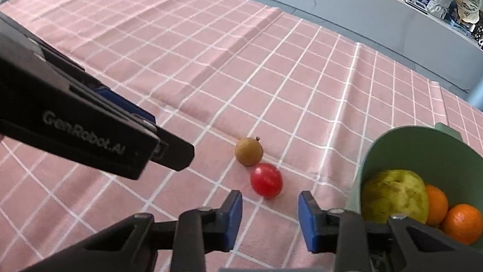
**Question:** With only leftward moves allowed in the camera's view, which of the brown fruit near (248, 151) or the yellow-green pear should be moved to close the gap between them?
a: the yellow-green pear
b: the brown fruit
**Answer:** a

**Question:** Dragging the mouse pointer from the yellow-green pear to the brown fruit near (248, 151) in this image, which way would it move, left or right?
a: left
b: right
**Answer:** a

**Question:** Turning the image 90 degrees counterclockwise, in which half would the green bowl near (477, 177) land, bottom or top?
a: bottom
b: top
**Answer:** b

